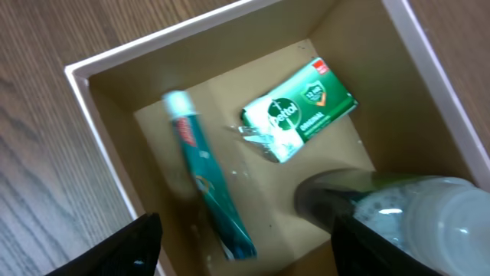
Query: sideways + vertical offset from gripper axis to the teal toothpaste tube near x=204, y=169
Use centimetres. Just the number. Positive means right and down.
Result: [-3.0, 3.2]
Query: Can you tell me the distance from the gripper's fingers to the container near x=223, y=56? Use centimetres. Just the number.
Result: 13.2
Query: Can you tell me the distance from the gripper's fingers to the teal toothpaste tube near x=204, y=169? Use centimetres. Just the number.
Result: 10.4
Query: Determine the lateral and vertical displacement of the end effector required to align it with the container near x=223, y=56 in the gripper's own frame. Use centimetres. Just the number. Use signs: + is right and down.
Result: [-1.5, -4.9]
